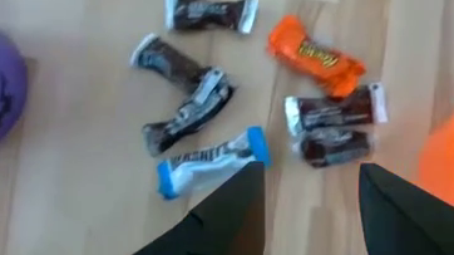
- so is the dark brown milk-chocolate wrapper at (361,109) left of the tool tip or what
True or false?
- False
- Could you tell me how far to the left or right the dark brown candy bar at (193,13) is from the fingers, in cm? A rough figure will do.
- 8 centimetres left
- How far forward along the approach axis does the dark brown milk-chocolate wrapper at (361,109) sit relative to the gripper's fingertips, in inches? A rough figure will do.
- 8 inches
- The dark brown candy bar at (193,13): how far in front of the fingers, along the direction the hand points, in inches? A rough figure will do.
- 9 inches
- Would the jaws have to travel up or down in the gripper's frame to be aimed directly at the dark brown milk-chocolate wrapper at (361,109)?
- Down
